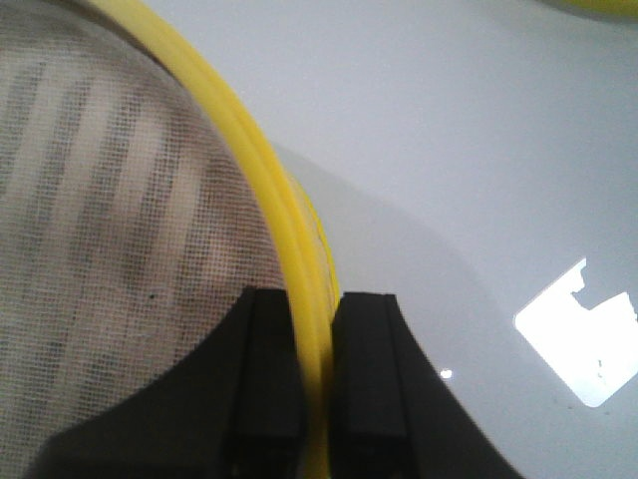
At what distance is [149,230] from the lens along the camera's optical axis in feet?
0.459

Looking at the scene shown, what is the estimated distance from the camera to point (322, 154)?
24.0cm

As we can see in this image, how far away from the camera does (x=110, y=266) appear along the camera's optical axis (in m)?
0.141

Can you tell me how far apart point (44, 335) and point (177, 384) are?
0.279ft

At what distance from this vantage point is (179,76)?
97mm

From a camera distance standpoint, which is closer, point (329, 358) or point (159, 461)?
point (159, 461)

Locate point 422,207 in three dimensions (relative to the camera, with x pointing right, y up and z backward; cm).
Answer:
(4.9, 0.5, -23.3)

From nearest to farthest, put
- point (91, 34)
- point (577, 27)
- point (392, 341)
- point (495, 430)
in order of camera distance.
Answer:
point (392, 341) < point (91, 34) < point (495, 430) < point (577, 27)

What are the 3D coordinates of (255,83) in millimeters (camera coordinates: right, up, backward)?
(-33, 68, -248)

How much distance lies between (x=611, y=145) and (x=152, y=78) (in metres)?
0.205

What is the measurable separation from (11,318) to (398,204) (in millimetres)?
160

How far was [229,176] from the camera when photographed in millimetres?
136

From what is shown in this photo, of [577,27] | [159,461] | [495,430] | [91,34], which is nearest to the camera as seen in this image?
[159,461]

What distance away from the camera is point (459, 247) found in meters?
0.229

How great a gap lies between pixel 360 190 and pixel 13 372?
155mm

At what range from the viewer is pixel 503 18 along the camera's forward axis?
243 millimetres

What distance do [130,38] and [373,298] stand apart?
8.1cm

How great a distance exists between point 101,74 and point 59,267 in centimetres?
5.6

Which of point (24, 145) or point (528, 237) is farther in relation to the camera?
point (528, 237)

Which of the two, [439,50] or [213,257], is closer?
[213,257]

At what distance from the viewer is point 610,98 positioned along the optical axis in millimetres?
233

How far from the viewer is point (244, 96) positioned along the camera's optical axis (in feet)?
0.813

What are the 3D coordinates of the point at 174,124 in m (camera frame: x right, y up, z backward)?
(-0.041, 0.026, -0.138)
